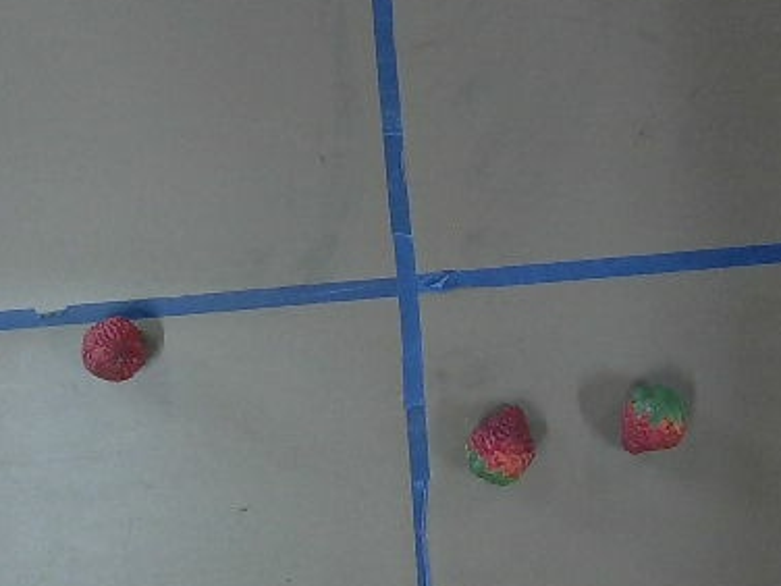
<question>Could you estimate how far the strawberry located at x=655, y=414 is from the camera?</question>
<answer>47 cm</answer>
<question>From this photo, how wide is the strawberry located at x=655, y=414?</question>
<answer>3 cm</answer>
